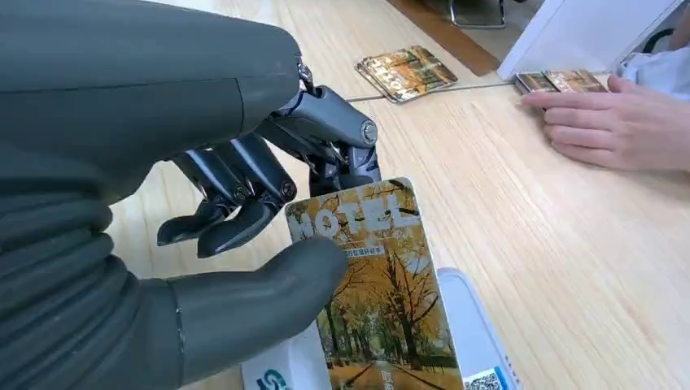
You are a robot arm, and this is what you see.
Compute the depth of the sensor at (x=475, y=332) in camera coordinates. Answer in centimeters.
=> Close to 18.2 cm.
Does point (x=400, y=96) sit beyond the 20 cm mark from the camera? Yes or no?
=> Yes
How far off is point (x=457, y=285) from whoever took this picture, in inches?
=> The depth is 7.8 in.
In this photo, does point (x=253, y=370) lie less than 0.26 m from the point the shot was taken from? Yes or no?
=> Yes
